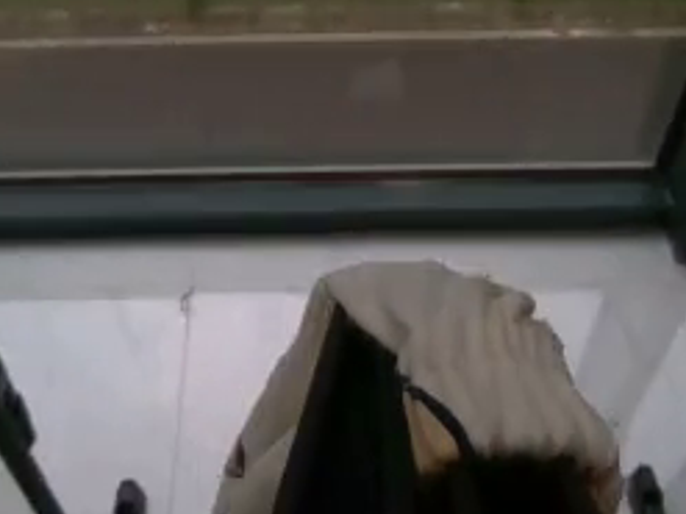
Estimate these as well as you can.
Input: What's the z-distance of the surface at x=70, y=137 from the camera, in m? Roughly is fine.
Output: 1.52 m.
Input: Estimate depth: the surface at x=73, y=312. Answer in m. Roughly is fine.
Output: 1.46 m.
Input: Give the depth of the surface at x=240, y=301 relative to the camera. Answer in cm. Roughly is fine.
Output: 148 cm.
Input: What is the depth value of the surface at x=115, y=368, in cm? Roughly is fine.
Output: 139 cm.
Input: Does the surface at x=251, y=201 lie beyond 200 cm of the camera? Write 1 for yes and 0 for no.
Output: 0
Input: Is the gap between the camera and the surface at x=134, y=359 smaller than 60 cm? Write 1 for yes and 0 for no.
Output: 0
